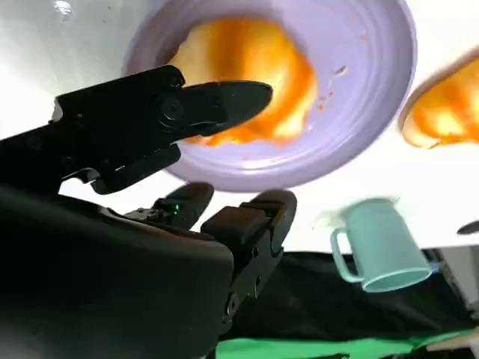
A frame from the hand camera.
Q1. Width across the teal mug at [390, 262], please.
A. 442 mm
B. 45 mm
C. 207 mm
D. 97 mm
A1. D

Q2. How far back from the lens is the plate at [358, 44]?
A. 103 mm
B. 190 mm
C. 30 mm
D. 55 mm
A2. B

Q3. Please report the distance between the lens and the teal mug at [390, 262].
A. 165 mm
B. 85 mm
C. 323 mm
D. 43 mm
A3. C

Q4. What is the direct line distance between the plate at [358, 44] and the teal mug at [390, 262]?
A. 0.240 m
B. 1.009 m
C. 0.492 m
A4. A

